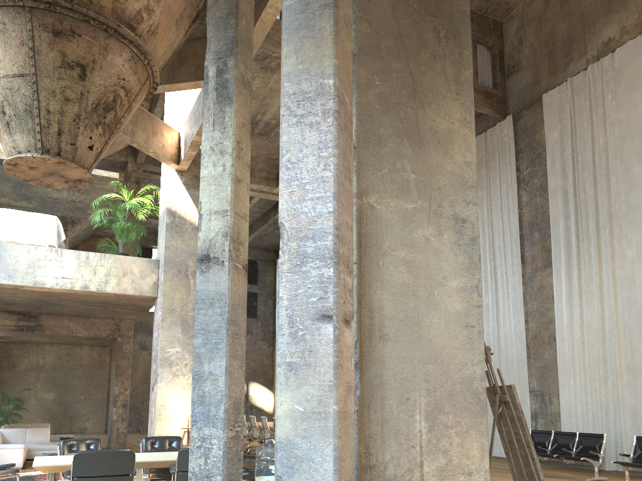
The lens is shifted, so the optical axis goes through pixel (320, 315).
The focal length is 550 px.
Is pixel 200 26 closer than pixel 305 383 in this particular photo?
No

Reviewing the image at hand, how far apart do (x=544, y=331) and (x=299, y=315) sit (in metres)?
11.4

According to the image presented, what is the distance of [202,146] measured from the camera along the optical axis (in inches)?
185

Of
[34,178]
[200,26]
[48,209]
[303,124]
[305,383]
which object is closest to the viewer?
[305,383]

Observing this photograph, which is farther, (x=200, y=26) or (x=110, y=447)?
(x=110, y=447)

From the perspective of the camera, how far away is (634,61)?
11080mm

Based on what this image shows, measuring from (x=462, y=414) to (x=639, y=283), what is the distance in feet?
28.1

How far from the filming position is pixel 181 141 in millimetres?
10056

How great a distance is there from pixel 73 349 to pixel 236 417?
73.0 feet

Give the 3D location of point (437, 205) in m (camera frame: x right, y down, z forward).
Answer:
(0.86, -0.81, 4.07)

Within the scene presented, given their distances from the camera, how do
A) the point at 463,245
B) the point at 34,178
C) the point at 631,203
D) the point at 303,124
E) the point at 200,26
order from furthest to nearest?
the point at 631,203 → the point at 200,26 → the point at 34,178 → the point at 463,245 → the point at 303,124

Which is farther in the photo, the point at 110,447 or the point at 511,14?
the point at 110,447

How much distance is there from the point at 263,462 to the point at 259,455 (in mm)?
3136

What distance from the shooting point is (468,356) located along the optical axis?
4.00m

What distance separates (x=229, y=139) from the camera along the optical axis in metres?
4.62

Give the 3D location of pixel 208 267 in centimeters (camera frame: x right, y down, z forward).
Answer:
(-92, -39, 450)

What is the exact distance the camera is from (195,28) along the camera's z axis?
7370 mm

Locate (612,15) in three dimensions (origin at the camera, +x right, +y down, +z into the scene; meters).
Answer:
(6.24, -6.42, 11.81)

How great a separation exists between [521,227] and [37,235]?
35.6 feet

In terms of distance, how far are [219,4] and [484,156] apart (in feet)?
37.6

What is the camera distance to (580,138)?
12.1 metres

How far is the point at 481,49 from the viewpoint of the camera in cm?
1490

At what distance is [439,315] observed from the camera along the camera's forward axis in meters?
3.94
